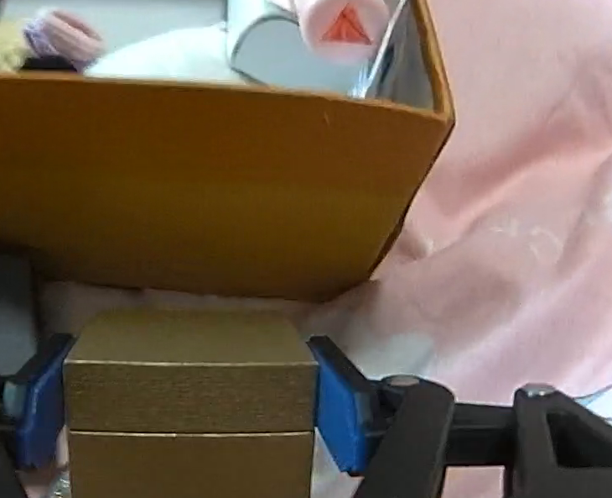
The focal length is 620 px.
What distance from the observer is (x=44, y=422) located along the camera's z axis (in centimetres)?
9.8

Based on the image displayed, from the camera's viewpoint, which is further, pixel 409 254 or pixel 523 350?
pixel 409 254

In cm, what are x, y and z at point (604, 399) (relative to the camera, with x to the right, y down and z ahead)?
(9.4, 4.7, 17.7)

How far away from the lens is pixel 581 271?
7.98 inches

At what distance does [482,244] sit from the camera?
0.221 meters

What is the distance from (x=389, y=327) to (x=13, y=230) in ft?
0.453

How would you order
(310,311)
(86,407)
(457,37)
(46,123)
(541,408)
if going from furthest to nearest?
(457,37), (310,311), (46,123), (86,407), (541,408)

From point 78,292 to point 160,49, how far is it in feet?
0.334

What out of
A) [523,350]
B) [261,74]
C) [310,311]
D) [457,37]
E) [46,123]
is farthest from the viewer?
[457,37]

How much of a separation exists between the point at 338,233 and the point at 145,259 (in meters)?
0.071

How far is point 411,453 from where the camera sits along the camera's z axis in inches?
3.15

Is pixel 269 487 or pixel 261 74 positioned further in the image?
pixel 261 74

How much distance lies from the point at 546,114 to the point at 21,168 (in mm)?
236

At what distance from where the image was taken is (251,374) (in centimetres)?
11.8

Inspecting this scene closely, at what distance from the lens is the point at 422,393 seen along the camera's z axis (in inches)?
3.97

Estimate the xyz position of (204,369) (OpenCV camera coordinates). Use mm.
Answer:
(-19, 23, 116)

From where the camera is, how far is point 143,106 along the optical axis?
156 millimetres

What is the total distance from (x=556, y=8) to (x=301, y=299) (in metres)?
0.212

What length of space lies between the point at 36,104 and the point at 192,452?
99 mm

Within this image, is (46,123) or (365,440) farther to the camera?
(46,123)

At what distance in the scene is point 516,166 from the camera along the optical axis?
0.918ft

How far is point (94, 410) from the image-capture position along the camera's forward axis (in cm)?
11.3

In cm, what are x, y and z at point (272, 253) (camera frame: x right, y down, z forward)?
(-1.2, 0.1, 22.2)
